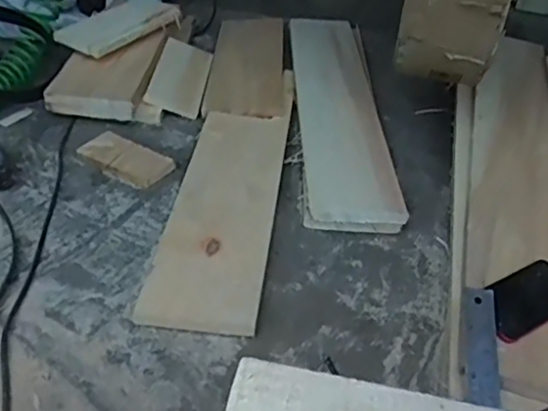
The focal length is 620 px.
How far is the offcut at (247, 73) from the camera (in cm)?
121.8
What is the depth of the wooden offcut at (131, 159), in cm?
98.8
